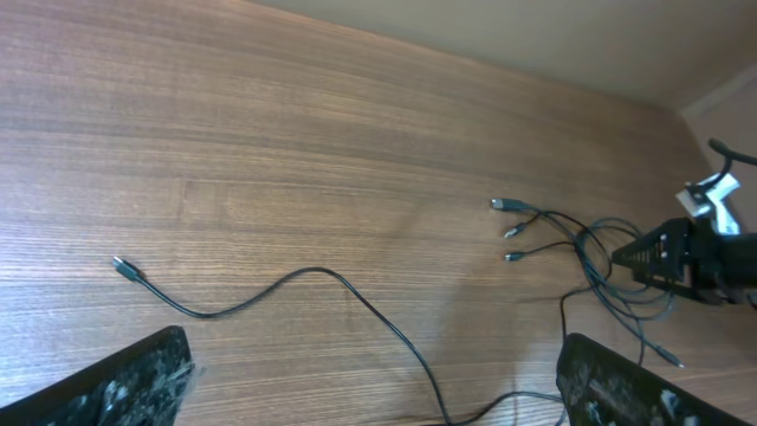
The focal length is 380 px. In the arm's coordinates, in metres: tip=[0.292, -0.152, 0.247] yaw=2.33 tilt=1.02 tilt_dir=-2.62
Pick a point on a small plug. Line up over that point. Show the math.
Small plug: pixel (513, 256)
Spot straight below the gripper: (263, 405)
Gap right in the image ≈ 0.278 m
Gap up in the image ≈ 0.174 m
Image right, in the arm's axes = (cos(yaw), sin(yaw)) = (cos(2.33), sin(2.33)) = (-0.688, 0.725)
Image up, in the arm's axes = (-sin(yaw), cos(yaw)) = (-0.725, -0.688)
Move = gap right * image right + gap up * image up = 0.278 * (-0.688, 0.725) + 0.174 * (-0.725, -0.688) = (-0.317, 0.082) m
Target = tip + move = (0.292, -0.152) + (-0.317, 0.082) = (-0.025, -0.070) m
Distance to move = sqrt((-0.317)^2 + 0.082^2) = 0.327 m
Lined up already (within 0.02 m)? 0.327 >= 0.02, so no
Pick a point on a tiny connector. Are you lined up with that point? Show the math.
Tiny connector: pixel (127, 270)
Spot straight below the gripper: (263, 405)
Gap right in the image ≈ -0.124 m
Gap up in the image ≈ 0.096 m
Image right, in the arm's axes = (cos(yaw), sin(yaw)) = (cos(2.33), sin(2.33)) = (-0.688, 0.725)
Image up, in the arm's axes = (-sin(yaw), cos(yaw)) = (-0.725, -0.688)
Move = gap right * image right + gap up * image up = -0.124 * (-0.688, 0.725) + 0.096 * (-0.725, -0.688) = (0.016, -0.156) m
Target = tip + move = (0.292, -0.152) + (0.016, -0.156) = (0.308, -0.308) m
Distance to move = sqrt(0.016^2 + (-0.156)^2) = 0.157 m
Lined up (within 0.02 m)? 0.157 >= 0.02, so no
